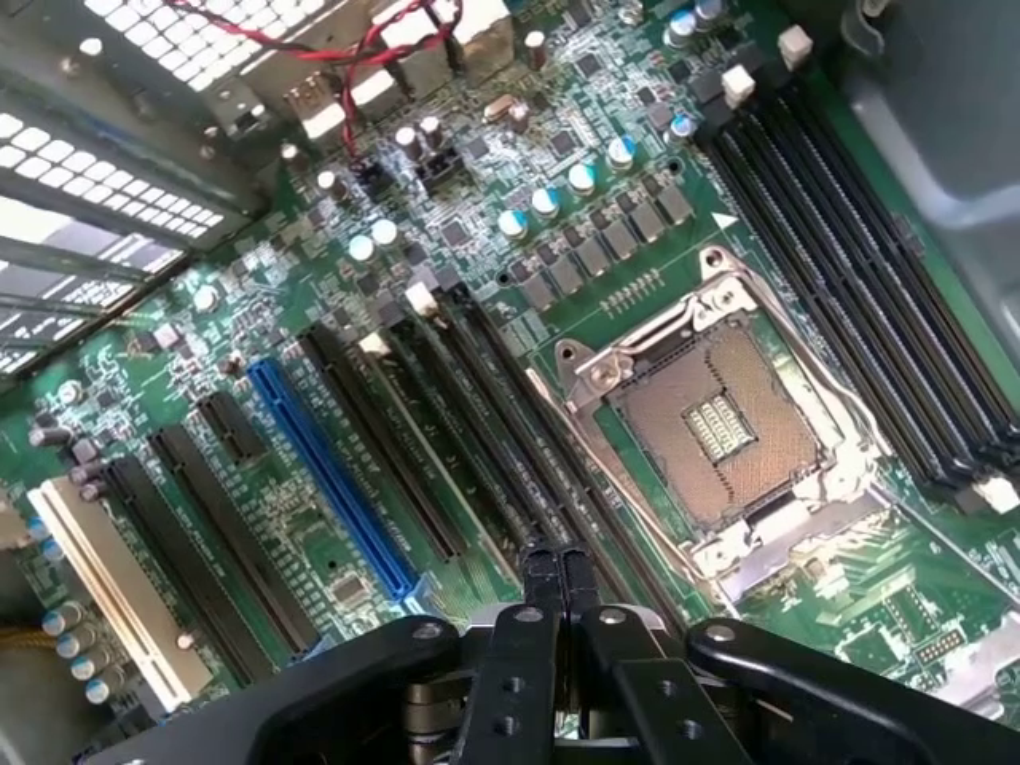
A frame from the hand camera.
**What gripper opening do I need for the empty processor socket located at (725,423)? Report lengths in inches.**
1.9 in

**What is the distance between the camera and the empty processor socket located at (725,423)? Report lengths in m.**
0.207 m

